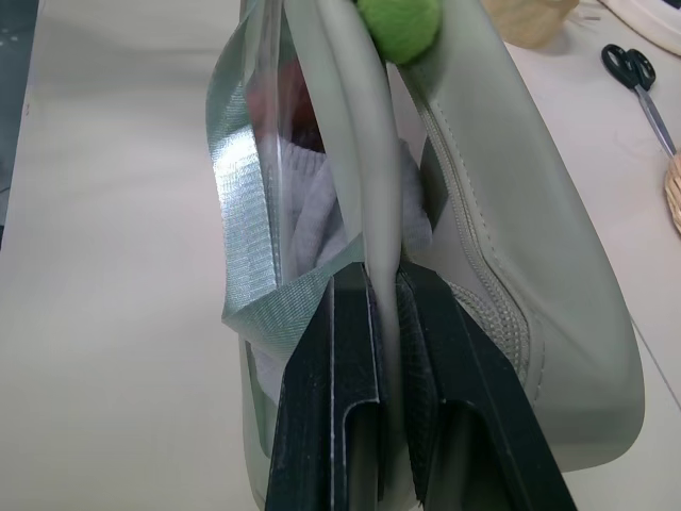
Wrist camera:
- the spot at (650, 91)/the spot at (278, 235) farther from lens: The spot at (650, 91)
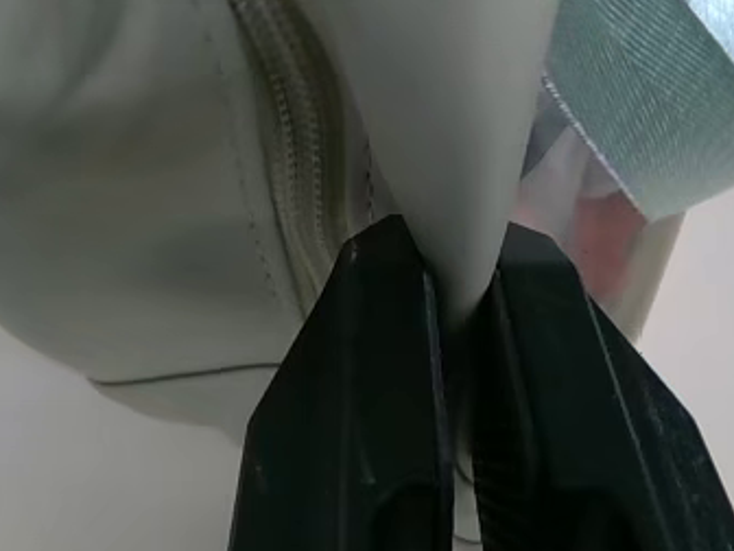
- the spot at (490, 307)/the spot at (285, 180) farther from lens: The spot at (285, 180)
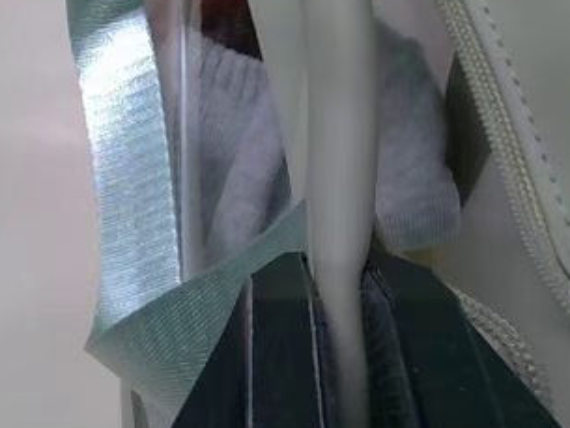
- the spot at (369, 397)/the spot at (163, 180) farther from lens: The spot at (163, 180)
